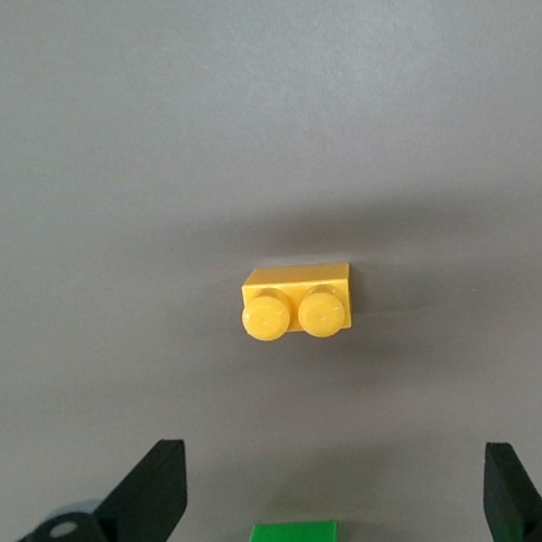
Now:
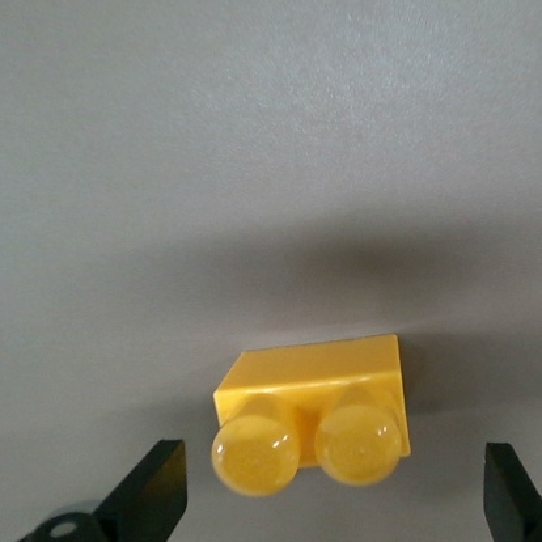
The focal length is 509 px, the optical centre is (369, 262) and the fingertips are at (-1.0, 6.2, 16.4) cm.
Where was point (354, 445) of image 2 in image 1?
[319, 315]
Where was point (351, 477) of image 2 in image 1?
[318, 332]
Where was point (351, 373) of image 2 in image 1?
[319, 280]
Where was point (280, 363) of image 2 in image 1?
[278, 274]
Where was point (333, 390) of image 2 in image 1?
[308, 288]
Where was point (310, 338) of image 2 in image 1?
[296, 262]
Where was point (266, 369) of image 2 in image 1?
[270, 277]
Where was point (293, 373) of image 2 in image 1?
[286, 279]
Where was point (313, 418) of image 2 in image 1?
[297, 303]
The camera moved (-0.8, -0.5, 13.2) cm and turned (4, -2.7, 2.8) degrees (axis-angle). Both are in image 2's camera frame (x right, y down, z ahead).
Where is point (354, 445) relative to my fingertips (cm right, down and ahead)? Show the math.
Match in image 1: (319, 315)
Lens distortion: small
Without the rotation = (319, 315) rotated by (-4, 2.7, -2.8) degrees = (346, 353)
Parallax in y = 353 - 445 = -92 px
Pixels from centre = 353 - 262 = 91 px
Depth = (focal length * move down - pixels from centre * move ahead) / parallax = (509 * (-0.5) - 91 * 13.2) / (-92) = (-254.5 - 1201.2) / (-92) = -1455.7 / (-92) = 15.8 cm
Right of the camera = (x - centre x) * depth / focal length = (354 - 369) * 15.8 / 509 = -0.5 cm
Down from the camera = (y - centre y) * depth / focal length = (445 - 262) * 15.8 / 509 = 5.7 cm
From the fingertips = (right, down, depth) - fingertips = (-0.5, 5.7, 15.8) - (-1.0, 6.2, 16.4) = (0.5, -0.5, -0.6) cm
Between the fingers? yes
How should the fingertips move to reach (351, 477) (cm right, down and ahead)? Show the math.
Match in image 1: (318, 332)
Lens distortion: small
Without the rotation = (318, 332) rotated by (-4, 2.7, -2.8) degrees = (346, 370)
Parallax in y = 370 - 477 = -107 px
Pixels from centre = 370 - 262 = 108 px
Depth = (focal length * move down - pixels from centre * move ahead) / parallax = (509 * (-0.5) - 108 * 13.2) / (-107) = (-254.5 - 1425.6) / (-107) = -1680.1 / (-107) = 15.7 cm
Right of the camera = (x - centre x) * depth / focal length = (351 - 369) * 15.7 / 509 = -0.6 cm
Down from the camera = (y - centre y) * depth / focal length = (477 - 262) * 15.7 / 509 = 6.6 cm
From the fingertips = (right, down, depth) - fingertips = (-0.6, 6.6, 15.7) - (-1.0, 6.2, 16.4) = (0.4, 0.4, -0.7) cm
Between the fingers? yes
